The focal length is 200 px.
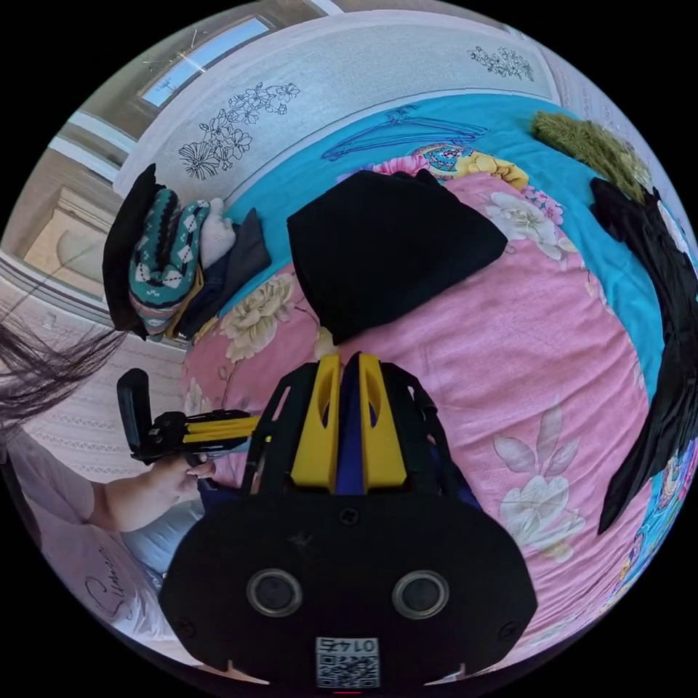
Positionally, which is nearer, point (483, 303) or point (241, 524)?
point (241, 524)

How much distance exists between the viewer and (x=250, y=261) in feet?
1.761

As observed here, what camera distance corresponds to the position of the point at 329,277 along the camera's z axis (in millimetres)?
324

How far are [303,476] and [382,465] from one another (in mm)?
26

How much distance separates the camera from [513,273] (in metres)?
0.223

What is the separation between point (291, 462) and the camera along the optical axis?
2.50 inches

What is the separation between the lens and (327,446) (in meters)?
0.069

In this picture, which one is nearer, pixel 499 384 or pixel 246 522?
pixel 246 522

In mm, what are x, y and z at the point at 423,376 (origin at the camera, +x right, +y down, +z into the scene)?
(97, 26, 263)

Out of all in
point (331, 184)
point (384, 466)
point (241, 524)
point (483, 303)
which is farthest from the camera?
point (331, 184)

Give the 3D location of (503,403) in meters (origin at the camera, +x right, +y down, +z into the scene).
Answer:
(0.188, 0.057, 0.207)

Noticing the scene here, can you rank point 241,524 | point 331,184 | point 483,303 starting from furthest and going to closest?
1. point 331,184
2. point 483,303
3. point 241,524

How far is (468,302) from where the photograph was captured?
0.836 ft

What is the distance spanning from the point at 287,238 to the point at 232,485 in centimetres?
74.5

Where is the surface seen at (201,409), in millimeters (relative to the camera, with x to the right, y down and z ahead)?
(-480, 167, 538)

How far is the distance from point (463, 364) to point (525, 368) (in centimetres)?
8.4

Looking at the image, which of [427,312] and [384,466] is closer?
[384,466]

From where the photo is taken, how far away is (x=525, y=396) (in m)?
0.193

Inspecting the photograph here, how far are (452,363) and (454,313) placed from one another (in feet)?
0.234

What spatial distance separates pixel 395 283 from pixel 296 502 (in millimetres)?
285

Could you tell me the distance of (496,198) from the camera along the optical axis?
24.6 centimetres

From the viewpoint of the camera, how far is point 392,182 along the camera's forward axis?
31.1 cm

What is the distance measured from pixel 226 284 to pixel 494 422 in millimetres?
735
